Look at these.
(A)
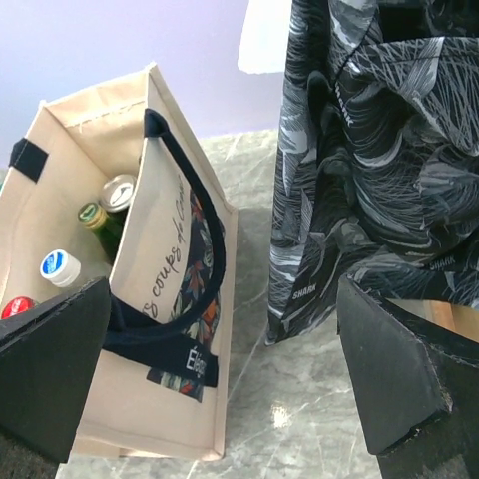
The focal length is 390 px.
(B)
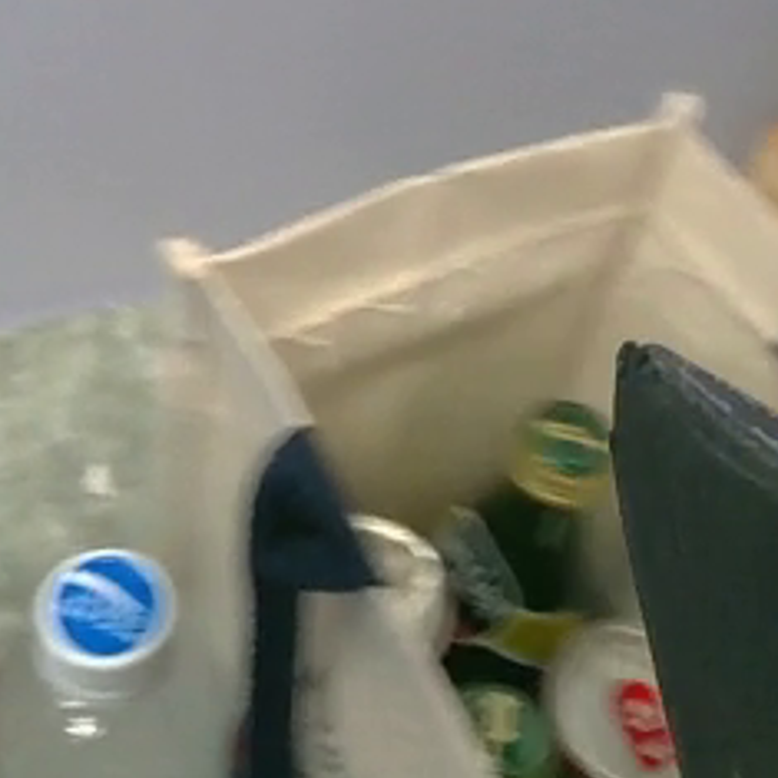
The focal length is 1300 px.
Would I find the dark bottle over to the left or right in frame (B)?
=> Right
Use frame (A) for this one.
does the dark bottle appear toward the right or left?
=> Left
